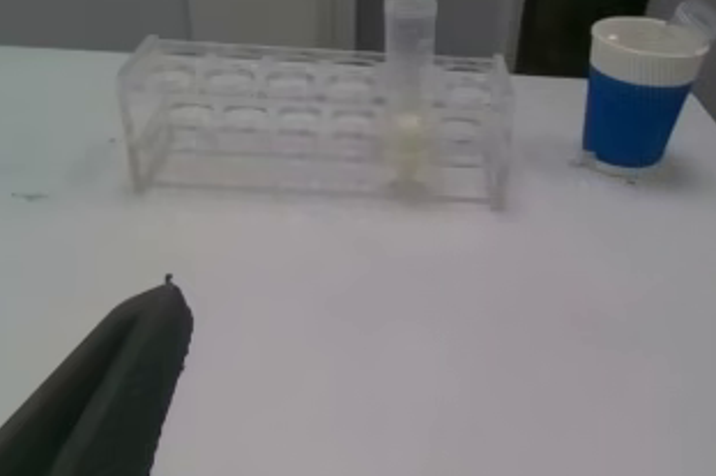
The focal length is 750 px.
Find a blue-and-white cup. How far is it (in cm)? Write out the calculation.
Pixel: (650, 51)
Edges: (639, 168), (652, 19)
Span in the image = √((652 − 639)² + (168 − 19)²) = 150 px
True span ≈ 10.2 cm
Depth = focal length × true span / span in the image = 750 × 10.2 / 150 = 51.0 cm
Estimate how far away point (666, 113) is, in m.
0.505
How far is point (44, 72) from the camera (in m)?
0.613
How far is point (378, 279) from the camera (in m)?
0.419
